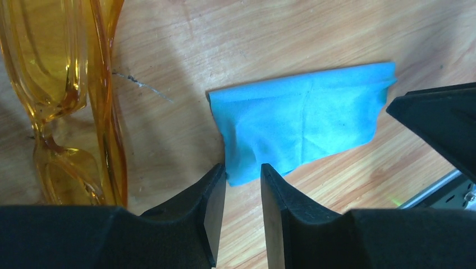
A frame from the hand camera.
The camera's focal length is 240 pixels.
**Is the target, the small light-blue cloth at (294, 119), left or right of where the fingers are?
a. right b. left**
a

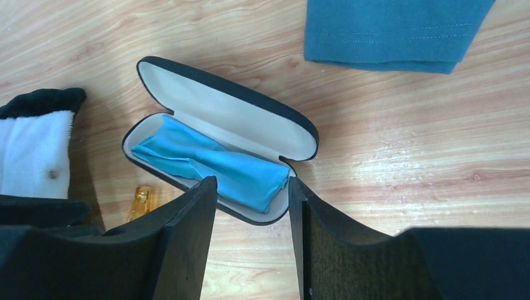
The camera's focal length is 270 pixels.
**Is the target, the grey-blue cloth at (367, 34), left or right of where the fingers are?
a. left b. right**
b

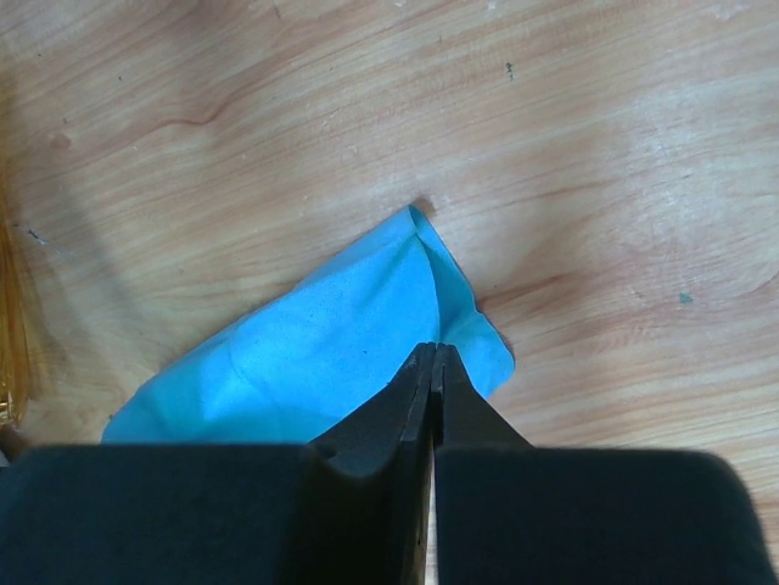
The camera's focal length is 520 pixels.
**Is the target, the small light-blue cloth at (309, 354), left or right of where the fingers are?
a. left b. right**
a

